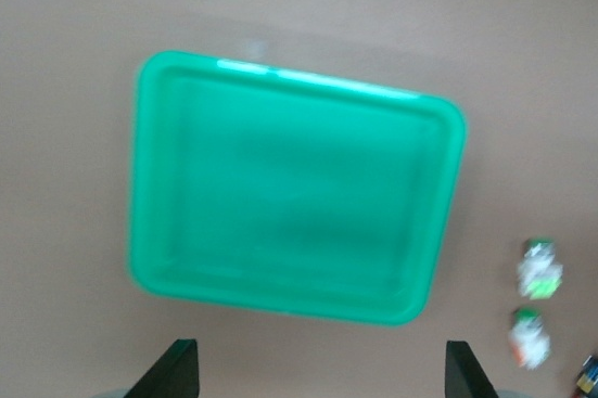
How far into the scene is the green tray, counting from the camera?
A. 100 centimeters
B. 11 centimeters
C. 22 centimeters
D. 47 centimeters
D. 47 centimeters
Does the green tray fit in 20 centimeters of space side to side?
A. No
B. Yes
A. No
